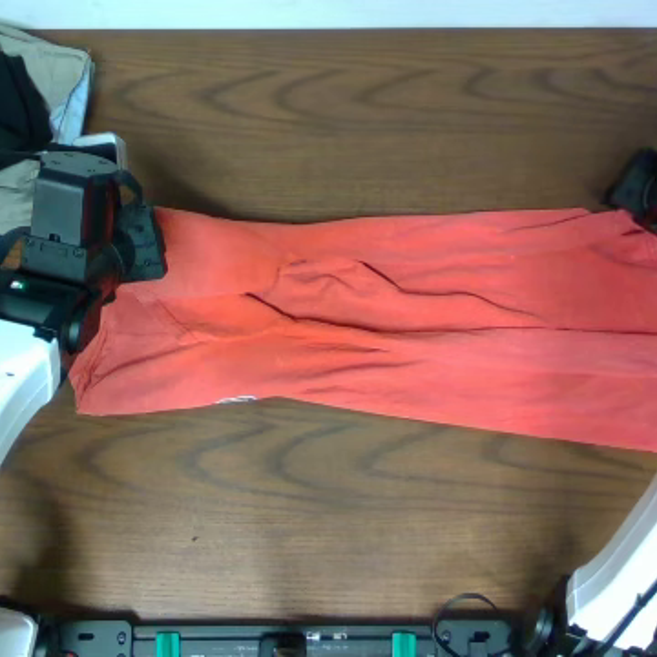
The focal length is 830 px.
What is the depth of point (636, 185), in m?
0.850
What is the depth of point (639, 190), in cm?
85.0
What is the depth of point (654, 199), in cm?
81.1
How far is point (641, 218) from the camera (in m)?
0.851
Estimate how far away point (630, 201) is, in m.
0.852
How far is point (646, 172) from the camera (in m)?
0.848
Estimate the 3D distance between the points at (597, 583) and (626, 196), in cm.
40.6
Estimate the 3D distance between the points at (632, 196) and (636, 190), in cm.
0.6
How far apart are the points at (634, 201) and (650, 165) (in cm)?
4.0
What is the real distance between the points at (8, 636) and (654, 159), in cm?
75.5
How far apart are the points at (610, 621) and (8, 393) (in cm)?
49.2
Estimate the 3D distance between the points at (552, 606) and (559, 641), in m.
0.047
